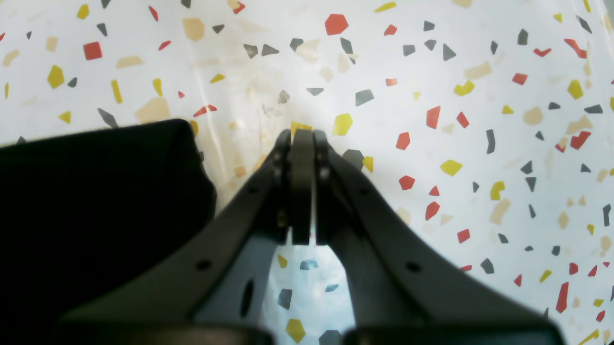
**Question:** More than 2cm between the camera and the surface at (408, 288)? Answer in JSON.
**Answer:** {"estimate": true}

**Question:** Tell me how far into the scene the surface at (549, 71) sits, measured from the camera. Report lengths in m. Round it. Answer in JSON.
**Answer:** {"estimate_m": 0.17}

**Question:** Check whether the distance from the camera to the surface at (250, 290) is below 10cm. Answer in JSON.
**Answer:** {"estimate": true}

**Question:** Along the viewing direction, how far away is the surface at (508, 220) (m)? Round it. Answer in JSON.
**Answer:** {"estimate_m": 0.17}

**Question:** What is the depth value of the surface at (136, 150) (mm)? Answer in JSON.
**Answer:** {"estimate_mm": 146}

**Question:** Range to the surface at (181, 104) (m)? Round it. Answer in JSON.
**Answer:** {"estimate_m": 0.15}

